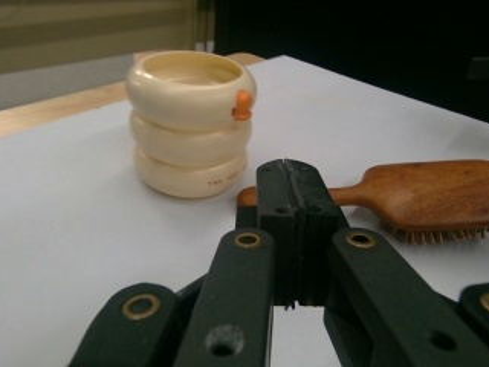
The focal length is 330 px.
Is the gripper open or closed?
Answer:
It looks closed.
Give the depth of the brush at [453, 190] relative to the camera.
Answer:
~0.259 m
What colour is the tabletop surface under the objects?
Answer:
The surface is white.
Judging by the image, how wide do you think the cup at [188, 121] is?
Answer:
~0.096 m
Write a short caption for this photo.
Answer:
A robot gripper faces a ringed cup and a wooden hairbrush on a table.
